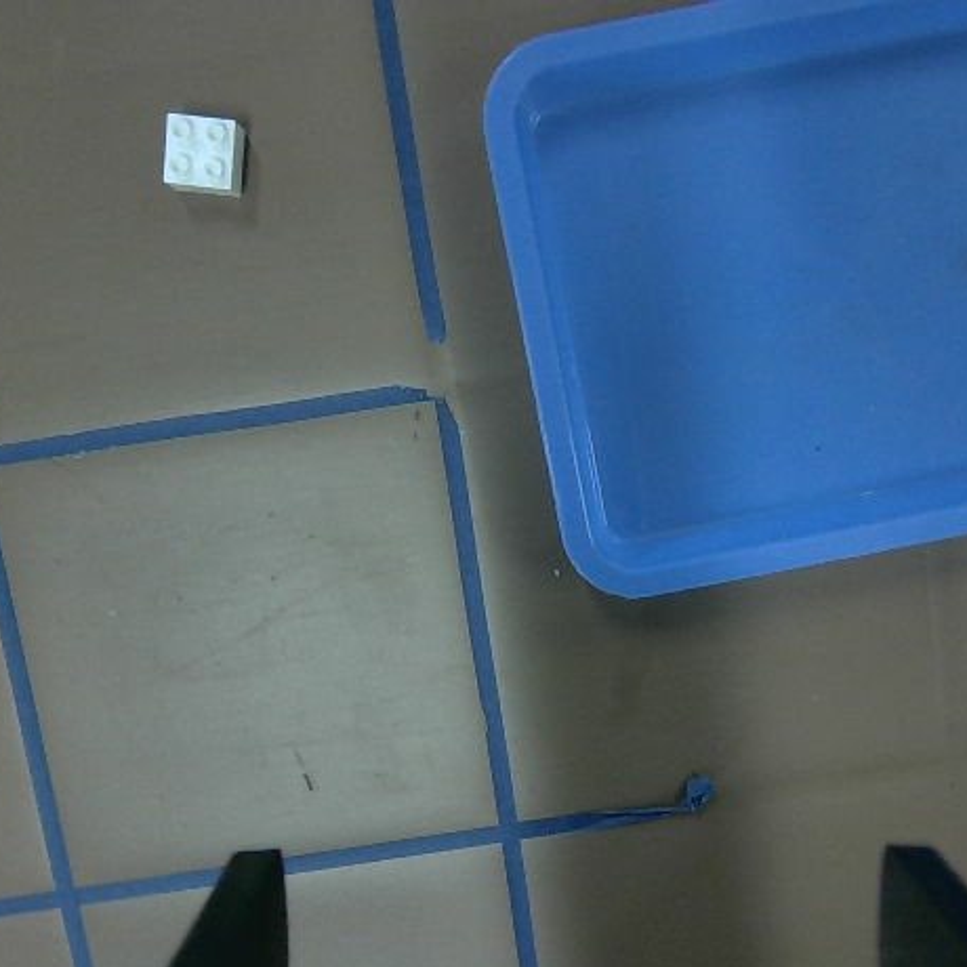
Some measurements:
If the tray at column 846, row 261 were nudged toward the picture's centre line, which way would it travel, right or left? Left
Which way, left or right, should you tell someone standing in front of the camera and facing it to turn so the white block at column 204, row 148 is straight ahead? Right
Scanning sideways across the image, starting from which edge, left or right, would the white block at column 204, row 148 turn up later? Right
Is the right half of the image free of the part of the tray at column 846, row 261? No
